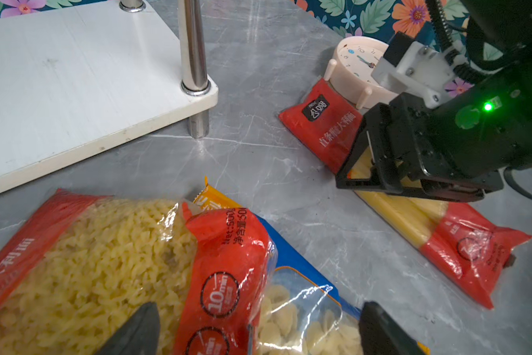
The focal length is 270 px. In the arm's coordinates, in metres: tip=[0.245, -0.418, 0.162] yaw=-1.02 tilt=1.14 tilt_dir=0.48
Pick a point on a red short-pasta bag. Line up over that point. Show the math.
Red short-pasta bag: at (82, 275)
Where the gripper would land: (241, 344)
Offset right in the picture ≈ -0.095 m
Offset up in the picture ≈ 0.033 m
Picture right, in the arm's axes = (cos(yaw), sin(yaw)) = (cos(-1.02), sin(-1.02)) = (0.523, -0.852)
Picture up, in the arm's axes = (-sin(yaw), cos(yaw)) = (0.852, 0.523)
Move = offset right × picture right + offset up × picture up = -0.095 × (0.523, -0.852) + 0.033 × (0.852, 0.523) = (-0.022, 0.098) m
New position = tip + move = (0.245, -0.418) + (-0.022, 0.098) = (0.223, -0.320) m
Distance to move = √((-0.022)² + 0.098²) = 0.100 m
Lined up already (within 0.02 m)? 0.100 ≥ 0.02, so no
